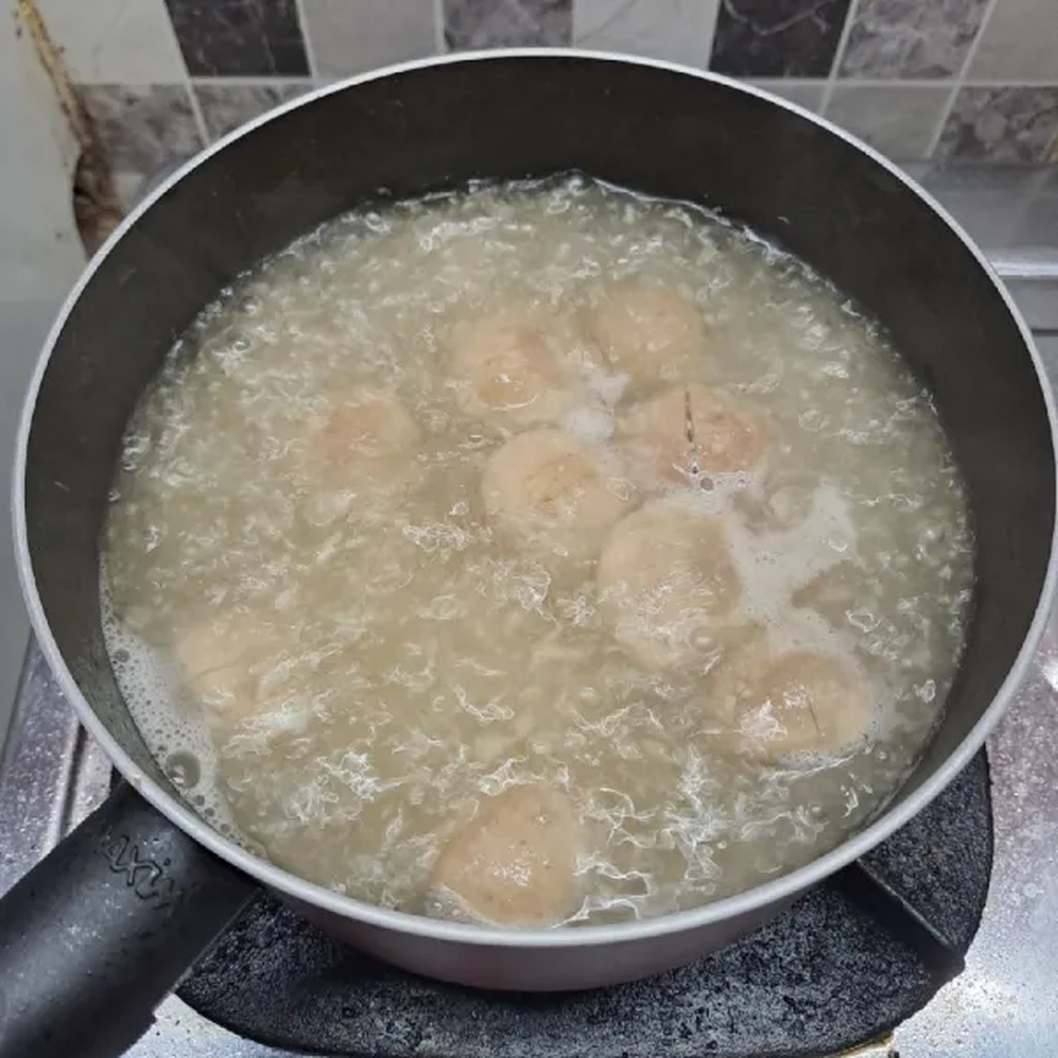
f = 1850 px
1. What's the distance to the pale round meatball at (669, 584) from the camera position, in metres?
approximately 0.399 m
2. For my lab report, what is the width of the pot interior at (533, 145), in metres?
approximately 0.212 m
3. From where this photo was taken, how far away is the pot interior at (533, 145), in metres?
approximately 0.453 m
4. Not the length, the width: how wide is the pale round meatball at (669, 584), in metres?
approximately 0.036 m
